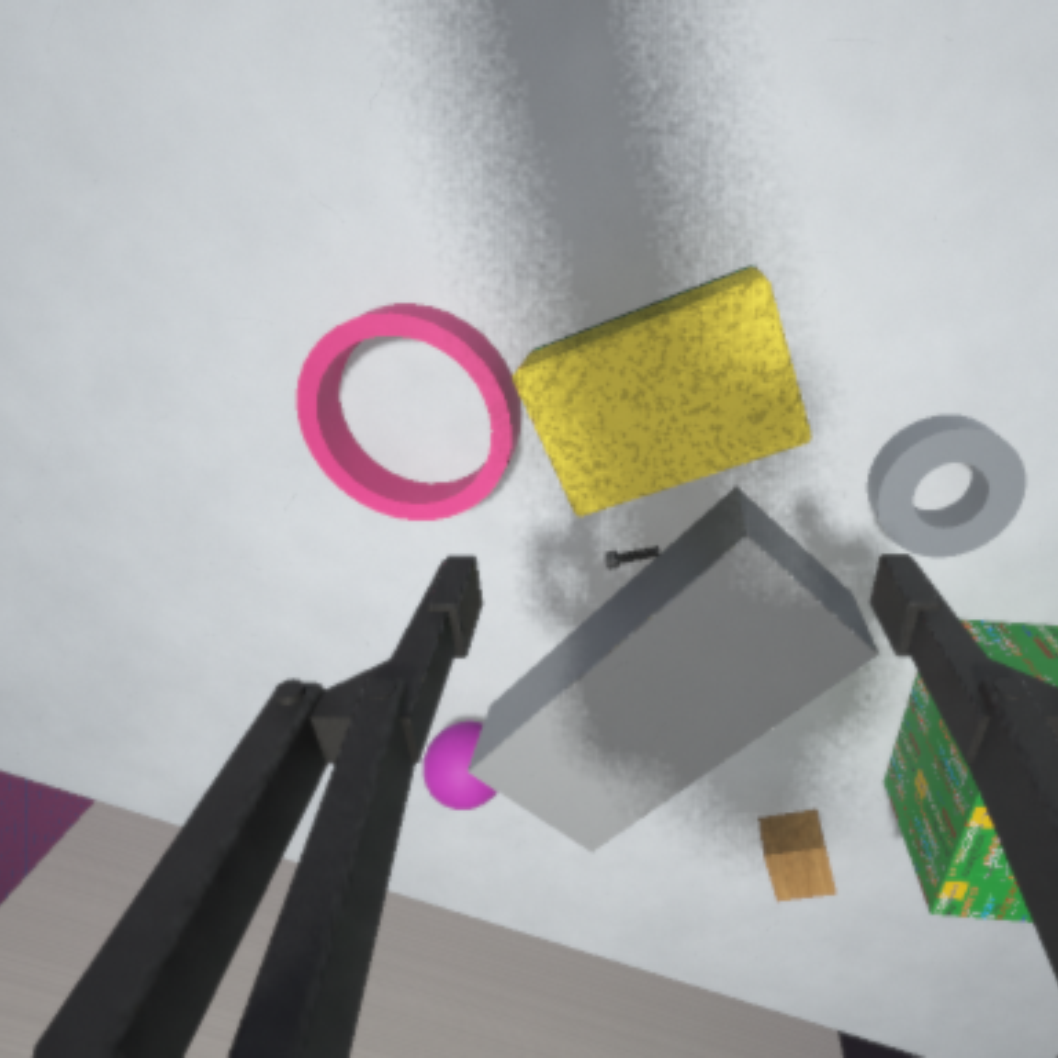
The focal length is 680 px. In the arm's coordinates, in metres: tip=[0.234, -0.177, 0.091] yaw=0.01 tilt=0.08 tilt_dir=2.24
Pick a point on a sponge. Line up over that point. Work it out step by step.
Sponge: pixel (665, 392)
Spot straight below the gripper: (672, 404)
Error right in the picture ≈ -0.003 m
Error up in the picture ≈ 0.004 m
Picture right, in the arm's axes = (cos(yaw), sin(yaw)) = (cos(0.01), sin(0.01)) = (1.000, 0.010)
Picture up, in the arm's axes = (-sin(yaw), cos(yaw)) = (-0.010, 1.000)
Move = error right * picture right + error up * picture up = -0.003 * (1.000, 0.010) + 0.004 * (-0.010, 1.000) = (-0.003, 0.004) m
Goal = tip + move = (0.234, -0.177) + (-0.003, 0.004) = (0.231, -0.173) m
Length of the move = sqrt((-0.003)^2 + 0.004^2) = 0.005 m
Already lined up (within 0.02 m)? 0.005 < 0.02, so yes
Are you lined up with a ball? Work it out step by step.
Ball: pixel (455, 767)
Spot straight below the gripper: (672, 404)
Error right in the picture ≈ -0.110 m
Error up in the picture ≈ -0.202 m
Picture right, in the arm's axes = (cos(yaw), sin(yaw)) = (cos(0.01), sin(0.01)) = (1.000, 0.010)
Picture up, in the arm's axes = (-sin(yaw), cos(yaw)) = (-0.010, 1.000)
Move = error right * picture right + error up * picture up = -0.110 * (1.000, 0.010) + (-0.202) * (-0.010, 1.000) = (-0.108, -0.203) m
Goal = tip + move = (0.234, -0.177) + (-0.108, -0.203) = (0.126, -0.380) m
Length of the move = sqrt((-0.108)^2 + (-0.203)^2) = 0.230 m
Lined up (within 0.02 m)? 0.230 >= 0.02, so no
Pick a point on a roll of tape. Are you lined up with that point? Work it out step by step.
Roll of tape: pixel (968, 511)
Spot straight below the gripper: (672, 404)
Error right in the picture ≈ 0.136 m
Error up in the picture ≈ -0.057 m
Picture right, in the arm's axes = (cos(yaw), sin(yaw)) = (cos(0.01), sin(0.01)) = (1.000, 0.010)
Picture up, in the arm's axes = (-sin(yaw), cos(yaw)) = (-0.010, 1.000)
Move = error right * picture right + error up * picture up = 0.136 * (1.000, 0.010) + (-0.057) * (-0.010, 1.000) = (0.137, -0.056) m
Goal = tip + move = (0.234, -0.177) + (0.137, -0.056) = (0.371, -0.233) m
Length of the move = sqrt(0.137^2 + (-0.056)^2) = 0.148 m
Lined up (within 0.02 m)? 0.148 >= 0.02, so no
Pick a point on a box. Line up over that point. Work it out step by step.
Box: pixel (673, 676)
Spot straight below the gripper: (672, 404)
Error right in the picture ≈ 0.004 m
Error up in the picture ≈ -0.127 m
Picture right, in the arm's axes = (cos(yaw), sin(yaw)) = (cos(0.01), sin(0.01)) = (1.000, 0.010)
Picture up, in the arm's axes = (-sin(yaw), cos(yaw)) = (-0.010, 1.000)
Move = error right * picture right + error up * picture up = 0.004 * (1.000, 0.010) + (-0.127) * (-0.010, 1.000) = (0.005, -0.127) m
Goal = tip + move = (0.234, -0.177) + (0.005, -0.127) = (0.239, -0.304) m
Length of the move = sqrt(0.005^2 + (-0.127)^2) = 0.127 m
Already lined up (within 0.02 m)? 0.127 >= 0.02, so no
